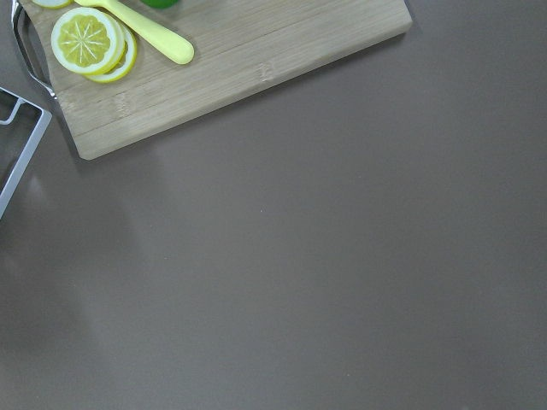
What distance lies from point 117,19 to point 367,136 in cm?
25.2

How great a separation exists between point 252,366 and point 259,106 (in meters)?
0.245

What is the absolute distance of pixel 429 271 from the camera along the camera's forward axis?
0.374 m

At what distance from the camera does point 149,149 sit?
0.377 meters

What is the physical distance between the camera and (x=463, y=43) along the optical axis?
379mm

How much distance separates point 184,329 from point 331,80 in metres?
0.273

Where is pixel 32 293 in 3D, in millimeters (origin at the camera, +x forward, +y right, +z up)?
(374, -228, -81)

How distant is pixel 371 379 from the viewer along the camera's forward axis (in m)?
0.371

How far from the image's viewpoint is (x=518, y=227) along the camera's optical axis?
0.374 metres

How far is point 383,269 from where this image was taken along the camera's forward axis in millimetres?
374

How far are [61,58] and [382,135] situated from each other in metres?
0.296

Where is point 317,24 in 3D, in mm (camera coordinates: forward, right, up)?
(363, 40, 167)

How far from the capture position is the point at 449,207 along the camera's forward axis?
375 mm

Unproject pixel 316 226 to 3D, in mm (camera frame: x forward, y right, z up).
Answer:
(375, 40, -18)

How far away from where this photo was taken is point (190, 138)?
14.84 inches

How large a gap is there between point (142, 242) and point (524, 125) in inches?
14.91

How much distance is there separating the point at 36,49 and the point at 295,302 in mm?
344

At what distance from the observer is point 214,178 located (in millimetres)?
376
